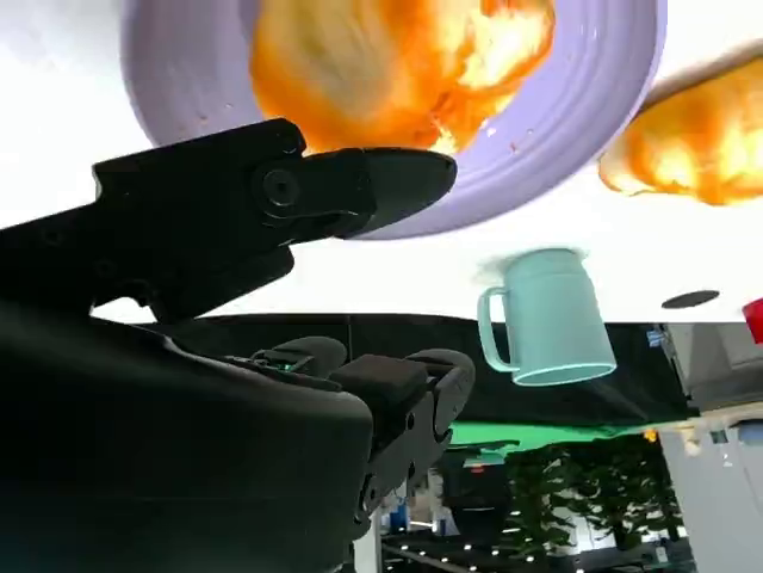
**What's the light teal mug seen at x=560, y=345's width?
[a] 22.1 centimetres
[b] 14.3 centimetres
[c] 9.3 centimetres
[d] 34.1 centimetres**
[c]

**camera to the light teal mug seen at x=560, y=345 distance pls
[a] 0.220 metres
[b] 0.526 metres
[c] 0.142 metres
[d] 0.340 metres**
[d]

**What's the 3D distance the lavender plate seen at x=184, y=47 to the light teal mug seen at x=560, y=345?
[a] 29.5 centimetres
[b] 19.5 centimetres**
[a]

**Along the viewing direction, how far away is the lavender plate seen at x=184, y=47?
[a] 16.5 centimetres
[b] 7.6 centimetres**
[a]

